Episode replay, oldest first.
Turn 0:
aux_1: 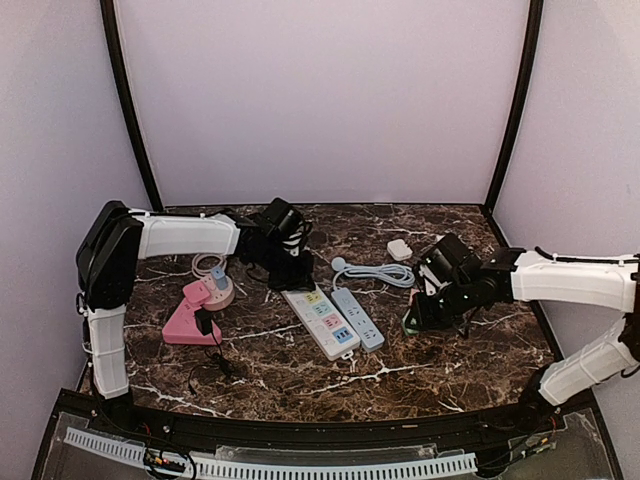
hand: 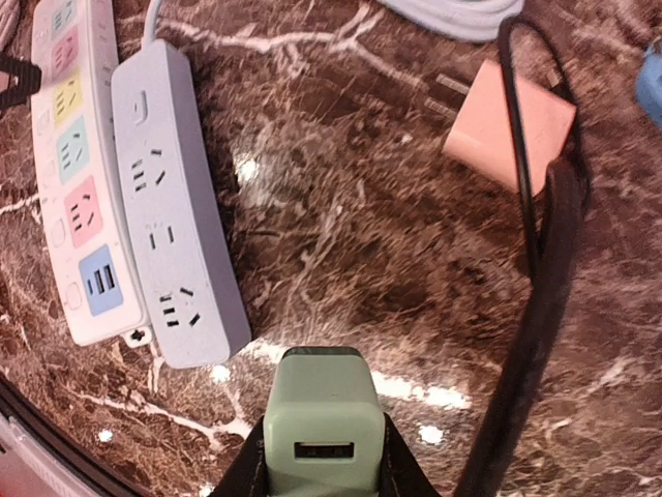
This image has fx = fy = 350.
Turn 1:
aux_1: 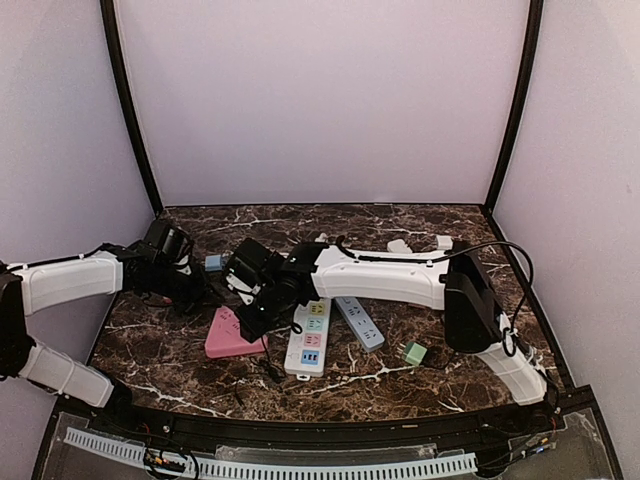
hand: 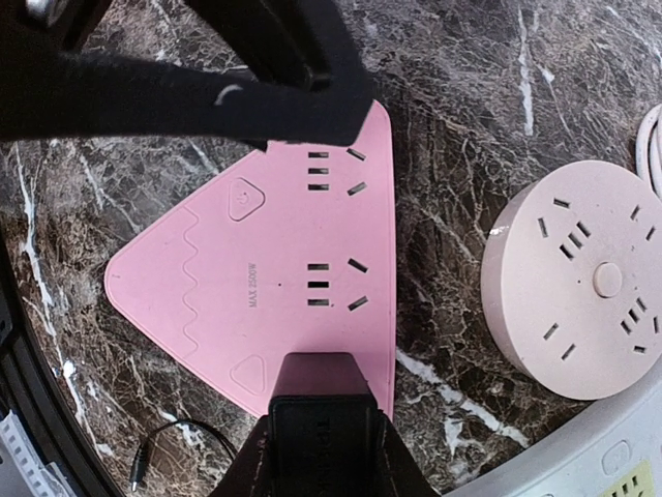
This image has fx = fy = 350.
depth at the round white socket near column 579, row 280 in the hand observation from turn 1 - 4.5 in
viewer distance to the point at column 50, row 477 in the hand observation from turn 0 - 10.6 in
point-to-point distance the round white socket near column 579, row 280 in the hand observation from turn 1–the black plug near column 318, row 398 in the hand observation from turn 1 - 4.3 in
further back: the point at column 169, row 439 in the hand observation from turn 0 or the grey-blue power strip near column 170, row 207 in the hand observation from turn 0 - the point at column 169, row 439 in the hand observation from turn 0
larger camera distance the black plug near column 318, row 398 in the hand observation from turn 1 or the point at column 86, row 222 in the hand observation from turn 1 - the point at column 86, row 222 in the hand observation from turn 1
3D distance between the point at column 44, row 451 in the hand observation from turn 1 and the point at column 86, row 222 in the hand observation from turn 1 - 7.4 in
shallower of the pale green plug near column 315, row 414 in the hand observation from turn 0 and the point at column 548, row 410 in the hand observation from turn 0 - the pale green plug near column 315, row 414 in the hand observation from turn 0
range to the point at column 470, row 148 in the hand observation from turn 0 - 4.8 in
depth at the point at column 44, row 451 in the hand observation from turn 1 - 7.3 in
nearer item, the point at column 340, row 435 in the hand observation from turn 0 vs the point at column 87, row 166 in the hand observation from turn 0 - the point at column 340, row 435 in the hand observation from turn 0
